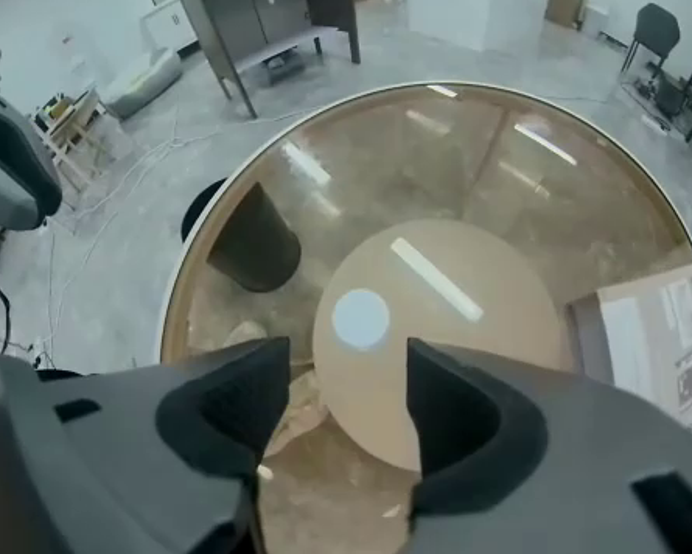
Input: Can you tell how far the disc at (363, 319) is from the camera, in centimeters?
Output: 40.1 centimeters
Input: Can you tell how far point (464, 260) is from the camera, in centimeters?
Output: 40.9 centimeters
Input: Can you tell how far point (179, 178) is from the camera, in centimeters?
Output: 87.4 centimeters
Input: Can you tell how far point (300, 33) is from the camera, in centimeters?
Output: 91.4 centimeters
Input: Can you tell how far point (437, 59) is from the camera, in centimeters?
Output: 95.6 centimeters
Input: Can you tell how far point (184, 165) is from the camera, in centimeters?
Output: 90.0 centimeters
